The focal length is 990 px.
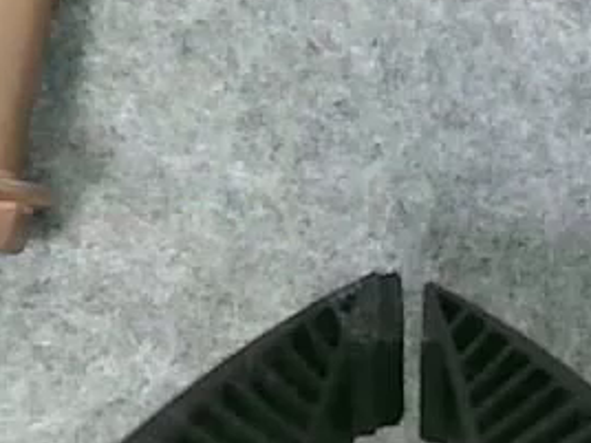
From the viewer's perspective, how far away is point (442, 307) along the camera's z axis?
0.404 feet

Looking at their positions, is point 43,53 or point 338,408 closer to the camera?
point 338,408

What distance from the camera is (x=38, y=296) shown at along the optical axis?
5.80 inches

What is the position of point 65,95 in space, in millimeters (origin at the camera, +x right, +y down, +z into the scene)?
(-32, -18, 148)

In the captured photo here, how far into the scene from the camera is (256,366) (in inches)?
4.45

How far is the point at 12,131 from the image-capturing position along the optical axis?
13.8 cm

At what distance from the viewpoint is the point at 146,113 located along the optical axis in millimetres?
146

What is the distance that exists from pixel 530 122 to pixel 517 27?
0.01 metres

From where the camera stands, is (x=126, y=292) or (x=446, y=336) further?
(x=126, y=292)

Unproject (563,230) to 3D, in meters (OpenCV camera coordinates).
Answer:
(0.037, 0.001, 0.136)

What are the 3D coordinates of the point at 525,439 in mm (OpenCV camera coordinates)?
(23, 22, 100)

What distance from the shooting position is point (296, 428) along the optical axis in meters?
0.11

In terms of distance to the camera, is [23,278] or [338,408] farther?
[23,278]

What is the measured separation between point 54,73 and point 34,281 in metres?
0.03

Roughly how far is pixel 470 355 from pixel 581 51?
4.9cm

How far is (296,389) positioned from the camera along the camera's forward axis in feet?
0.38

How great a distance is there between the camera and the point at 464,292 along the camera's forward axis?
138 millimetres

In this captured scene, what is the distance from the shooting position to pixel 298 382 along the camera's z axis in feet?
0.38

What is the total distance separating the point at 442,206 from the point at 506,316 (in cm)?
1.8

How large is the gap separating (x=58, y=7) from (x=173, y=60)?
0.059 ft
